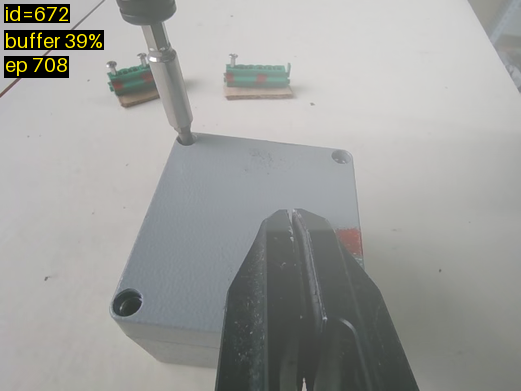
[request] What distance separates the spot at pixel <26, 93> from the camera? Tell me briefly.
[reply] Approximately 22.2 centimeters.
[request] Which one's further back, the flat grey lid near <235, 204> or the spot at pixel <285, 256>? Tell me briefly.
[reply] The flat grey lid near <235, 204> is further away.
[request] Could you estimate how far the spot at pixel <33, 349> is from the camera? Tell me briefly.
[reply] It's roughly 12.8 centimeters from the lens.
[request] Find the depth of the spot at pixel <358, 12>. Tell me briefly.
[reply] It's roughly 32.6 centimeters from the lens.
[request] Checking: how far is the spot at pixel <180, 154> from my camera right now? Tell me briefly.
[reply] 12.4 centimeters.
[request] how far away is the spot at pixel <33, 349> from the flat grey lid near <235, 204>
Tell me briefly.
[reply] Roughly 10.3 centimeters in a straight line.
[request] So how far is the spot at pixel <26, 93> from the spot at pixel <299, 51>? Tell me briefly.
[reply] roughly 21.2 centimeters
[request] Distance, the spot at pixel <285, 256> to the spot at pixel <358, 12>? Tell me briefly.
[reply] Best guess: 33.6 centimeters.
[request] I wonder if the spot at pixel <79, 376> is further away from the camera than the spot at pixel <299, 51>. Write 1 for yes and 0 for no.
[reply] 0
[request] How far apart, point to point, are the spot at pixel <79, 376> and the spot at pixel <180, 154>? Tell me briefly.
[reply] Roughly 9.5 centimeters.
